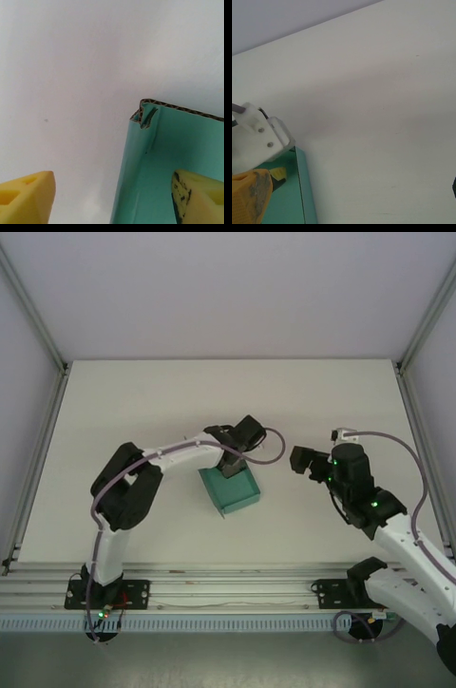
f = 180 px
Relative to the jaws, the side-to-side position of the box @ <290, 200> is 117 mm to the left.
In the gripper's frame, the box @ <290, 200>'s up/down displacement from the approach line is 186 mm down.
